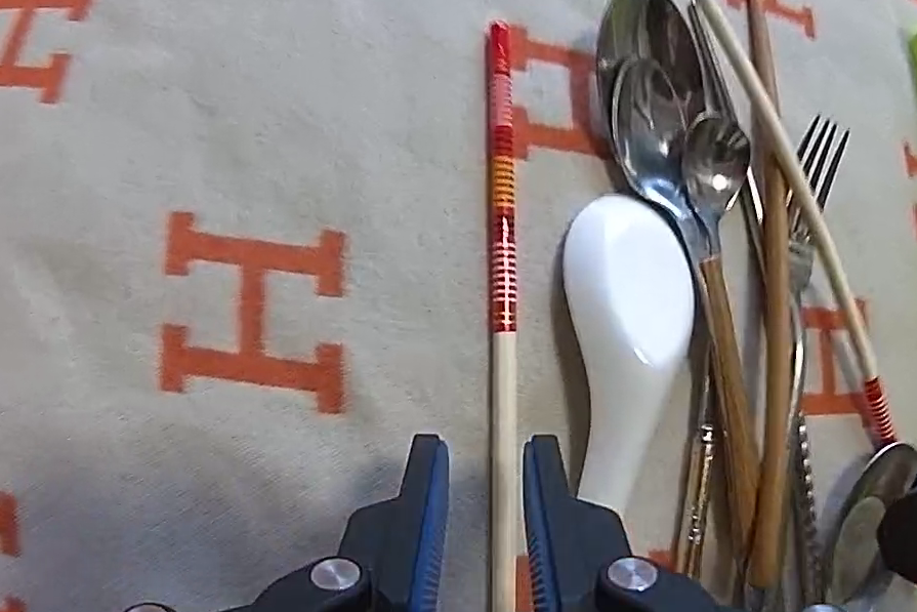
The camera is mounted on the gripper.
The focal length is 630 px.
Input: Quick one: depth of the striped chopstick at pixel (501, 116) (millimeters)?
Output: 163 millimeters
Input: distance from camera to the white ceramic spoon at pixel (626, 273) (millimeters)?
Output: 150 millimeters
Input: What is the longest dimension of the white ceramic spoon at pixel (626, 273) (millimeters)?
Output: 69 millimeters
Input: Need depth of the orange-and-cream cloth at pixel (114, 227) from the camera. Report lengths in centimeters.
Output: 13.3 centimeters
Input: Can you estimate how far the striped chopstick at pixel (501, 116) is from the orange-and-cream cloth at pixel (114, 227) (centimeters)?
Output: 10.3 centimeters
